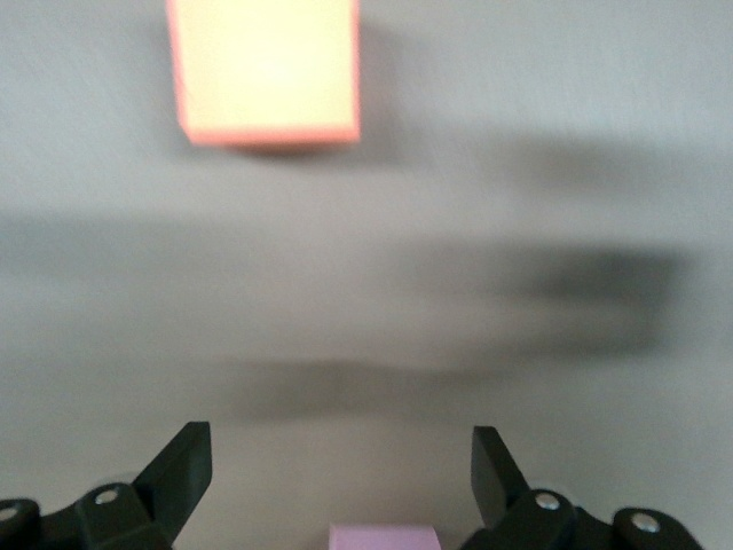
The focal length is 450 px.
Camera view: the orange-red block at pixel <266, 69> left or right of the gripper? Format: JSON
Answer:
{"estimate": "left"}
